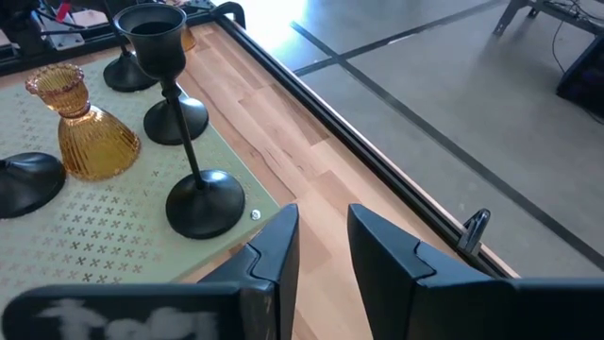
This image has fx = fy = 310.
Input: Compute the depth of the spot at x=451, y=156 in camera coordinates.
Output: 168 cm
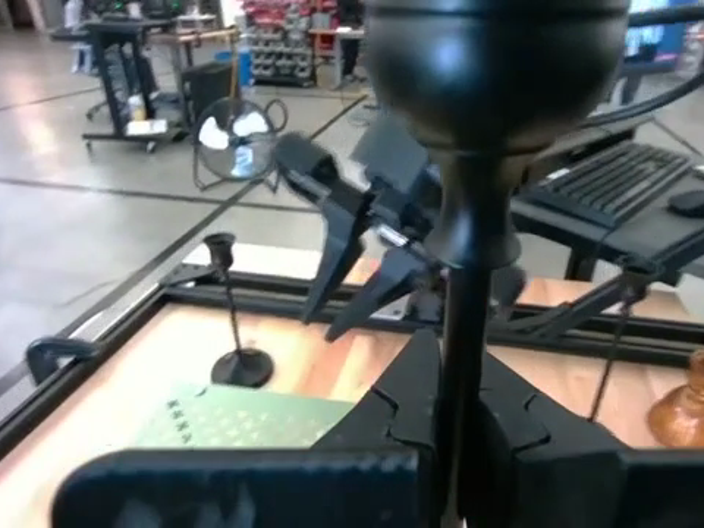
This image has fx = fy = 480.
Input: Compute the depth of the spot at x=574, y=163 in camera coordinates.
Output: 89 cm
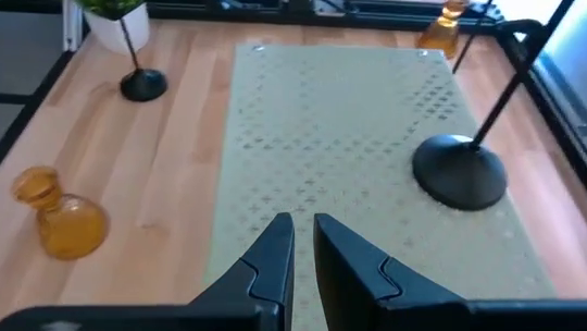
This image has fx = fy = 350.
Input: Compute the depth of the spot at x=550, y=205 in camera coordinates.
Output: 43 cm
